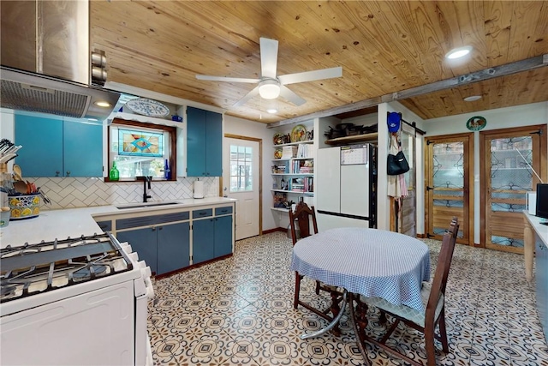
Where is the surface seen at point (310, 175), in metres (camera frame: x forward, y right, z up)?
(4.48, 0.72, 0.15)

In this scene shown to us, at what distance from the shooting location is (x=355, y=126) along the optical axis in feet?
12.9

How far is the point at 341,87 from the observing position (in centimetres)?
290

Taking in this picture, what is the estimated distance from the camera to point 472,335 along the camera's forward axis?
186 cm

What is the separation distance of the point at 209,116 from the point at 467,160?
15.3 feet

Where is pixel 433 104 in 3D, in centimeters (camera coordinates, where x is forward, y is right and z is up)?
(357, 251, 124)

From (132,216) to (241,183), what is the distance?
2295mm

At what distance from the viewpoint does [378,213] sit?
130 inches

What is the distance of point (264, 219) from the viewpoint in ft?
16.6

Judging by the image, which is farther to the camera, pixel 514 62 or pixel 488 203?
pixel 488 203

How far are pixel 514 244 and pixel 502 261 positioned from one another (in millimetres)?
727

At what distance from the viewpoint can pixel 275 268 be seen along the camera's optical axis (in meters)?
3.20

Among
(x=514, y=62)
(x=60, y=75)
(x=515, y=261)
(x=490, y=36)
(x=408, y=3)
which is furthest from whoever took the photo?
(x=515, y=261)

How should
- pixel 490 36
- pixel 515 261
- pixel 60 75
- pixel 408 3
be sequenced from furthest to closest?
pixel 515 261 > pixel 490 36 > pixel 408 3 > pixel 60 75

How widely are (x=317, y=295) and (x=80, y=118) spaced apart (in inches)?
104

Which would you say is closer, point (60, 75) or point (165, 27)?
point (60, 75)

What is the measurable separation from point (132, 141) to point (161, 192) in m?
0.81

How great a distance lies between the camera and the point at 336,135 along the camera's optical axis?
4.14m

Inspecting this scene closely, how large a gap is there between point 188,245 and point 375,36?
3137mm

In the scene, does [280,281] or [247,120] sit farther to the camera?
[247,120]

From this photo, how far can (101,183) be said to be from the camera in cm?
288

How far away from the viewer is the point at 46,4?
3.63 feet

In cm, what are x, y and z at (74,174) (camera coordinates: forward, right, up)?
(248, -217, 9)
